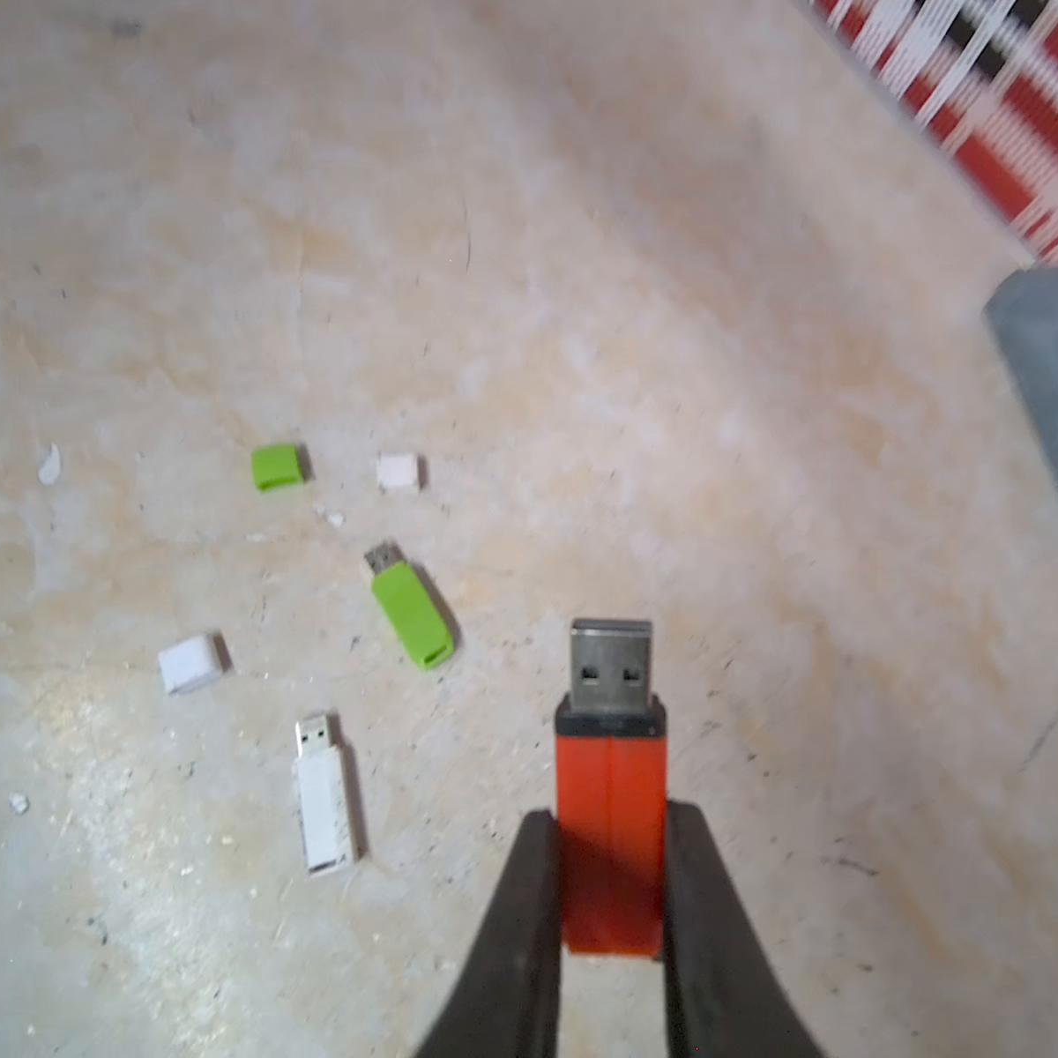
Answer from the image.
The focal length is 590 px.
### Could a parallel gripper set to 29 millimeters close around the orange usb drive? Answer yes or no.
Yes.

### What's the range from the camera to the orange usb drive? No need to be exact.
88 millimeters.

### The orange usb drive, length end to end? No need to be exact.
It measures roughly 52 millimeters.

